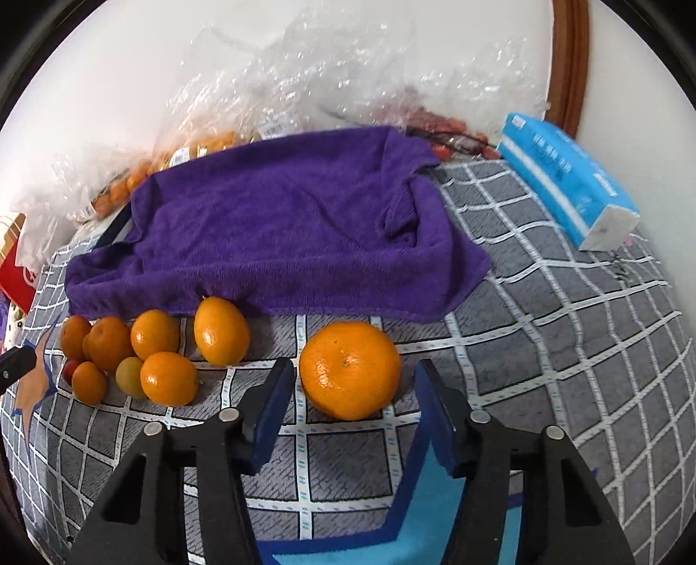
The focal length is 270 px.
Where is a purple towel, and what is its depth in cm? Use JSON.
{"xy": [279, 235], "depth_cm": 19.3}
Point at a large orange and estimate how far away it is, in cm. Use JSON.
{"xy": [350, 370], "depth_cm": 9.8}
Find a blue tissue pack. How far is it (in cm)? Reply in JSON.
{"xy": [566, 178], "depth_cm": 15.4}
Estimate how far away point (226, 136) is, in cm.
30.0
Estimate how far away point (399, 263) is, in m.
0.128
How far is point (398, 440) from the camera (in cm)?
10.7
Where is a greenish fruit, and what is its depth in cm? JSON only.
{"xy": [129, 376], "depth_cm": 11.4}
